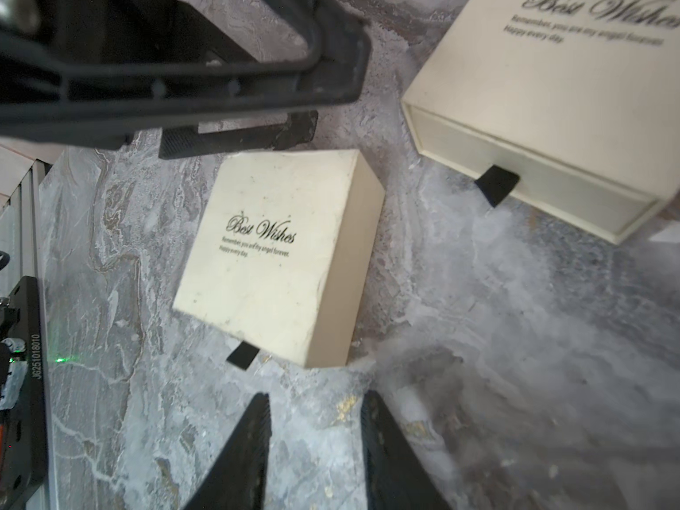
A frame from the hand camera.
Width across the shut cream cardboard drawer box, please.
My estimate is 8.4 centimeters.
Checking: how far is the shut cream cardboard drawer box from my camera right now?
11.9 centimeters from the camera.
